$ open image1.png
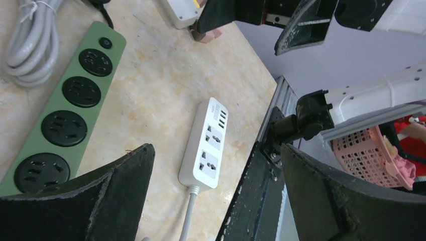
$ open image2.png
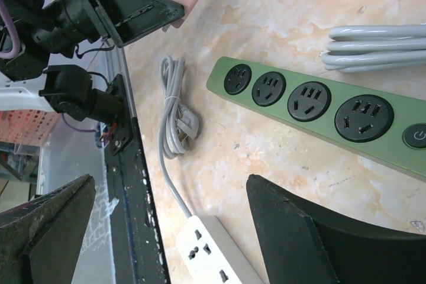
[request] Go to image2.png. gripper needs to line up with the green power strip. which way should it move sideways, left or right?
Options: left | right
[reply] right
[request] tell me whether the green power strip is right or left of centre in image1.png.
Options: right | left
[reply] left
